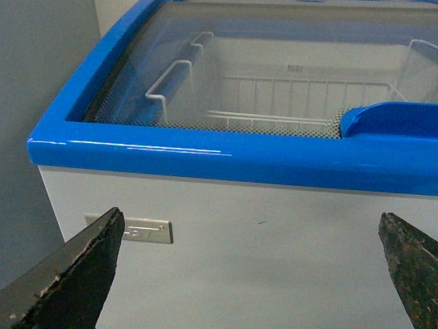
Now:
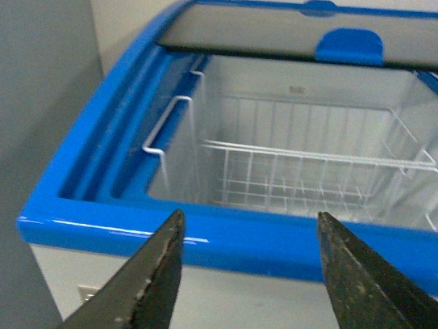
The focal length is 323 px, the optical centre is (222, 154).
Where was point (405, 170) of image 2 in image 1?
hidden
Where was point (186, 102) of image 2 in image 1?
[186, 65]
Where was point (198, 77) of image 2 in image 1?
[197, 47]
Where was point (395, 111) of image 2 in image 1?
[393, 84]
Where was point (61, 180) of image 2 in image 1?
[68, 108]
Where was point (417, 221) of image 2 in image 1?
hidden
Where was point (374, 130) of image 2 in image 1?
hidden
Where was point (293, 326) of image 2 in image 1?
[293, 243]
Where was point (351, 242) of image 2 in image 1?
on the gripper
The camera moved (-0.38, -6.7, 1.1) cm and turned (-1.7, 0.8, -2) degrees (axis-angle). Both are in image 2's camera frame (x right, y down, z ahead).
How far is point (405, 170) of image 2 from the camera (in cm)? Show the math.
Match in image 1: hidden, so can't triangulate
Depth ≈ 58.7 cm
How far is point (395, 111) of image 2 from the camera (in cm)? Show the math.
Match in image 1: (393, 84)
Lens distortion: small
Without the rotation = (393, 84) rotated by (1.7, -0.8, 2) degrees = (391, 80)
Disparity in y = 80 − 111 = -31 px
Pixels from centre = 80 − 154 = -74 px
Depth = (focal length × move down − pixels from centre × move ahead) ÷ disparity = (323 × (-6.7) − (-74) × 1.1) ÷ (-31) = (-2164.1 − (-81.4)) ÷ (-31) = -2082.7 ÷ (-31) = 67.2 cm
